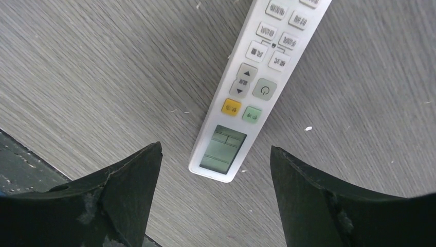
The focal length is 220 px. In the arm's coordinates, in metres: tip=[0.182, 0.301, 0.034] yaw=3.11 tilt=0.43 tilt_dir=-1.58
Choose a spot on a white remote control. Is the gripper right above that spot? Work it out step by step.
White remote control: at (257, 77)
Spot straight below the gripper: (215, 145)
Gap right in the image ≈ 0.024 m
Gap up in the image ≈ 0.049 m
Image right, in the arm's axes = (cos(yaw), sin(yaw)) = (cos(3.11), sin(3.11)) = (-1.000, 0.032)
Image up, in the arm's axes = (-sin(yaw), cos(yaw)) = (-0.032, -1.000)
Move = gap right × image right + gap up × image up = 0.024 × (-1.000, 0.032) + 0.049 × (-0.032, -1.000) = (-0.026, -0.048) m
New position = tip + move = (0.182, 0.301) + (-0.026, -0.048) = (0.156, 0.253) m
Distance to move = √((-0.026)² + (-0.048)²) = 0.055 m
Lined up (within 0.02 m)? 0.055 ≥ 0.02, so no
